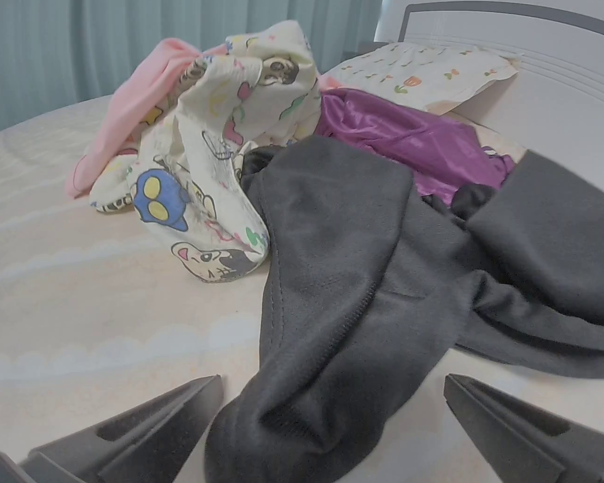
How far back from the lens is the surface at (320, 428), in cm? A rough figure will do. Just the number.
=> 7
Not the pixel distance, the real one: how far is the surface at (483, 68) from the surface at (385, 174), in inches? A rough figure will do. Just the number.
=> 28
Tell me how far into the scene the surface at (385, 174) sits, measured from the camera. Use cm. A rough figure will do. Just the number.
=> 15
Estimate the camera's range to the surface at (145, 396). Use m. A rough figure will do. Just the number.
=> 0.08
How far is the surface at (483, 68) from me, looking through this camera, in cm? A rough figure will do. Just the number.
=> 48
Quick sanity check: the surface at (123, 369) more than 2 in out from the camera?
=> Yes.
